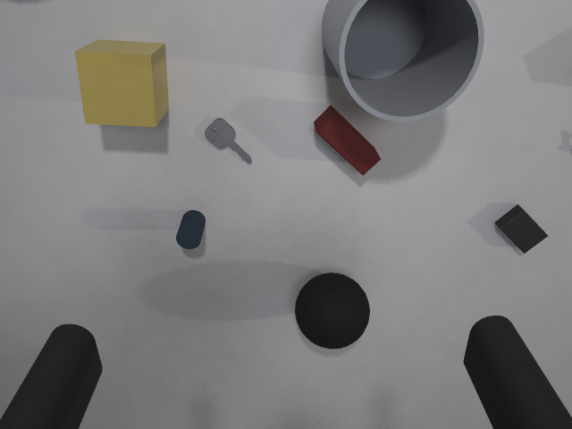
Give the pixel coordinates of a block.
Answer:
(346, 140)

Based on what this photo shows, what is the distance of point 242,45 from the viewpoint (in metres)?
0.353

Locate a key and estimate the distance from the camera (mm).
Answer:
[224, 138], 382 mm

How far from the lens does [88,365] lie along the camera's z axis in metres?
0.125

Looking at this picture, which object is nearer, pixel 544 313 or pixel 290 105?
pixel 290 105

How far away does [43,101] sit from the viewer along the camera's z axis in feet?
1.208

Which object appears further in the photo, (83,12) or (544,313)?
(544,313)

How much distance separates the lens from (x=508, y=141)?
0.394 metres

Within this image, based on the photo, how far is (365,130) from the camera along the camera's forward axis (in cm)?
38.6

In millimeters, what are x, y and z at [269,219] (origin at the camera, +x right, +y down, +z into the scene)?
(-15, 4, 422)

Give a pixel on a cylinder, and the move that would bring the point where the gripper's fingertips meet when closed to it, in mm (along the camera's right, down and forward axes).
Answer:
(190, 230), offset (-76, -24, 256)

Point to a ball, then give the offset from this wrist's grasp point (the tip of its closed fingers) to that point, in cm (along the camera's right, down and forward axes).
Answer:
(332, 310), offset (3.9, 4.2, 26.4)

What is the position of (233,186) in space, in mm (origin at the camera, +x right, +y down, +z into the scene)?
(-44, -24, 406)

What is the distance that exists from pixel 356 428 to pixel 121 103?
442 mm

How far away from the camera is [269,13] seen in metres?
0.343

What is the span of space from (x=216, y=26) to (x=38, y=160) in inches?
7.17

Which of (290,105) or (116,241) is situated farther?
(116,241)

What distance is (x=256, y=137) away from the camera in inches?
15.21

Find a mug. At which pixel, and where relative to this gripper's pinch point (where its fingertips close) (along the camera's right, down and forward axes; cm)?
(404,53), offset (8.8, -15.6, 22.2)

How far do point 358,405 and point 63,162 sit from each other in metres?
0.395

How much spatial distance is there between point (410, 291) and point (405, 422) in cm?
18.8

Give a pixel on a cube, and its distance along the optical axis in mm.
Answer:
(123, 82), 316 mm

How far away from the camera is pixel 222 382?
0.515 m
